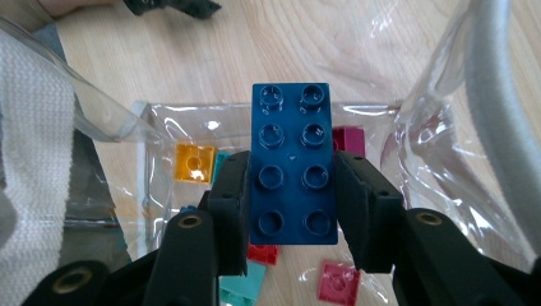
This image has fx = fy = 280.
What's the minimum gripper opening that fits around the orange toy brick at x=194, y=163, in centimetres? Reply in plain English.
It's about 3.3 cm across.
